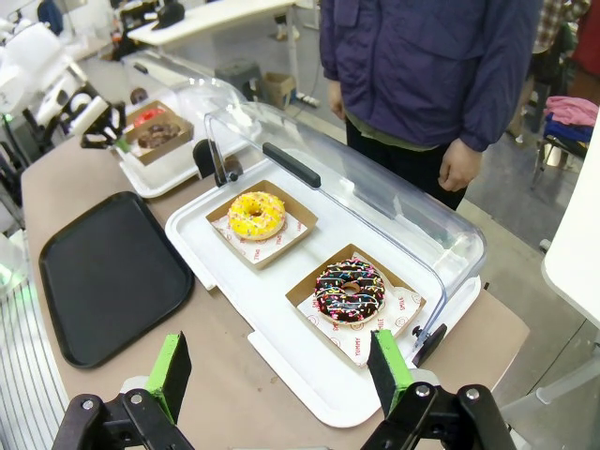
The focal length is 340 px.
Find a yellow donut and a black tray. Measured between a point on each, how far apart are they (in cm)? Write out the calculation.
Yellow donut: at (257, 213), depth ≈ 55.5 cm
Black tray: at (115, 277), depth ≈ 52.7 cm
Difference in the image plane ≈ 27.3 cm
Depth difference = 55.5 − 52.7 = 2.8 cm
Distance = √(difference in the image plane² + depth difference²) = √(27.3² + 2.8²) = 27.4 cm
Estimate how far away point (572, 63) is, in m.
1.576
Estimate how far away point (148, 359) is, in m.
0.431
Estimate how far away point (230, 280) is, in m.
0.501
